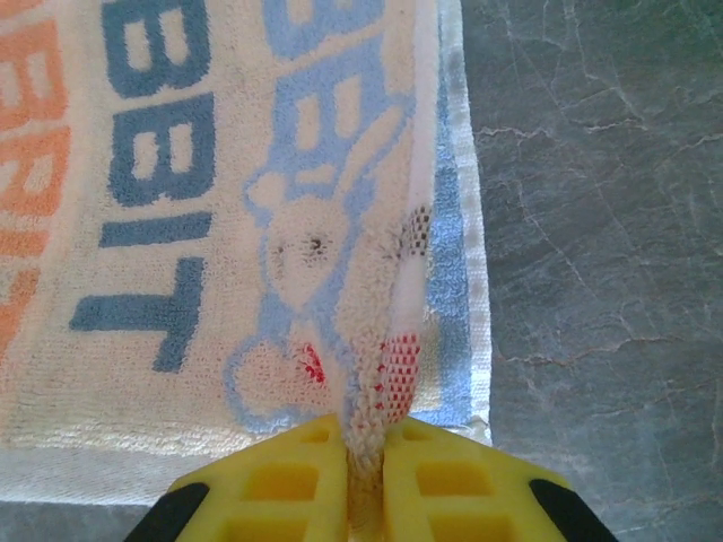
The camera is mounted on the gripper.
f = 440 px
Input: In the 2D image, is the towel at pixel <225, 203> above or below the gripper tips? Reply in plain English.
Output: The towel at pixel <225, 203> appears above the gripper tips in the 2D image.
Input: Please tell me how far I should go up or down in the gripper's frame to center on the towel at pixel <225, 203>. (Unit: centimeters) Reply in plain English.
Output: Offset is 3.1 centimeters up.
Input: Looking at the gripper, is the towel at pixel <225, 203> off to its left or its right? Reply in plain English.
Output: Confirmed: left.
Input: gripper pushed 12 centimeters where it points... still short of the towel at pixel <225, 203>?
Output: No
